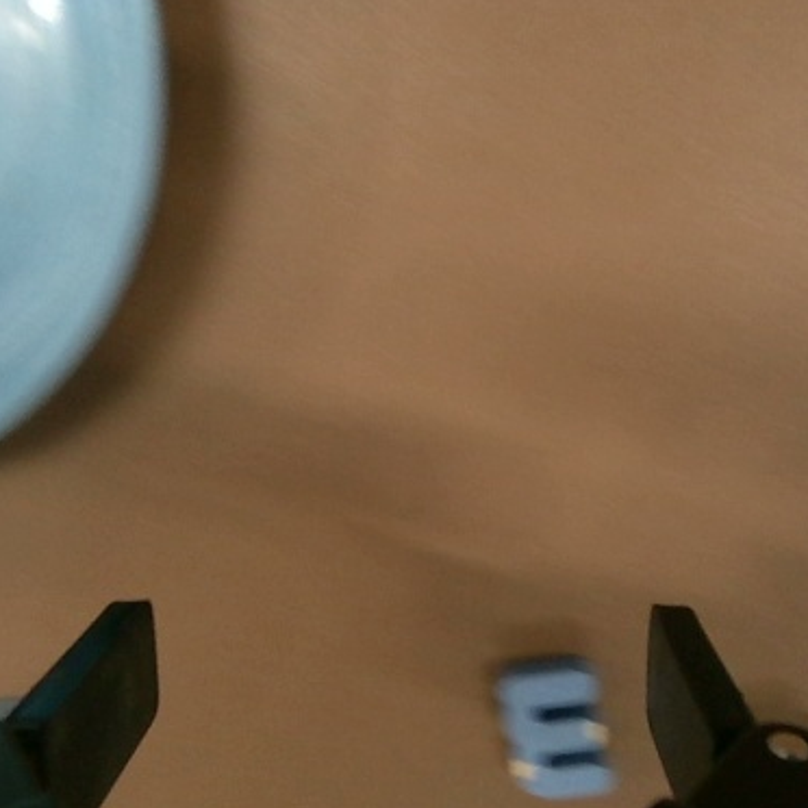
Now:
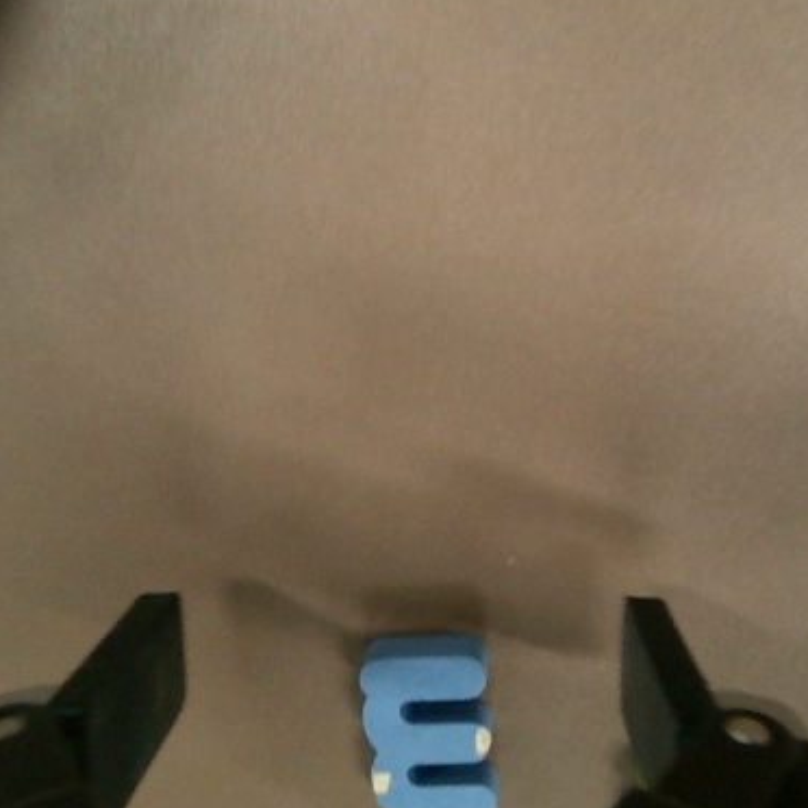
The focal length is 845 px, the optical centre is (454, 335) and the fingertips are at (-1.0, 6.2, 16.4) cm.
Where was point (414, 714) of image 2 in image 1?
[543, 717]
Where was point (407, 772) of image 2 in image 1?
[541, 760]
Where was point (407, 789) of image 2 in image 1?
[543, 773]
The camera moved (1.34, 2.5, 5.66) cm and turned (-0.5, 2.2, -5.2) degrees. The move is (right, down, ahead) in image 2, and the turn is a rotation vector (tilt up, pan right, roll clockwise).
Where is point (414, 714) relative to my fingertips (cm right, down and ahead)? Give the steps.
Same point in image 1: (543, 717)
Lens distortion: small
Without the rotation = (543, 717) rotated by (0.5, -2.2, 5.2) degrees = (476, 712)
Parallax in x = 476 - 414 = 62 px
Pixels from centre = 476 - 454 = 22 px
Depth = (focal length * move right - pixels from centre * move ahead) / parallax = (845 * 1.34 - 22 * 5.66) / 62 = (1132.3 - 124.52) / 62 = 1007.78 / 62 = 16.3 cm
Right of the camera = (x - centre x) * depth / focal length = (414 - 454) * 16.3 / 845 = -0.8 cm
Down from the camera = (y - centre y) * depth / focal length = (714 - 335) * 16.3 / 845 = 7.3 cm
From the fingertips = (right, down, depth) - fingertips = (-0.8, 7.3, 16.3) - (-1.0, 6.2, 16.4) = (0.2, 1.1, -0.1) cm
Between the fingers? maybe
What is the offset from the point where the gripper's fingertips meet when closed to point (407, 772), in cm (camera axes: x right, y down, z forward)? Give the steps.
Same point in image 1: (541, 760)
Lens distortion: small
Without the rotation = (541, 760) rotated by (0.5, -2.2, 5.2) degrees = (470, 754)
Parallax in x = 470 - 407 = 63 px
Pixels from centre = 470 - 454 = 16 px
Depth = (focal length * move right - pixels from centre * move ahead) / parallax = (845 * 1.34 - 16 * 5.66) / 63 = (1132.3 - 90.56) / 63 = 1041.74 / 63 = 16.5 cm
Right of the camera = (x - centre x) * depth / focal length = (407 - 454) * 16.5 / 845 = -0.9 cm
Down from the camera = (y - centre y) * depth / focal length = (772 - 335) * 16.5 / 845 = 8.5 cm
From the fingertips = (right, down, depth) - fingertips = (-0.9, 8.5, 16.5) - (-1.0, 6.2, 16.4) = (0.1, 2.3, 0.1) cm
Between the fingers? no
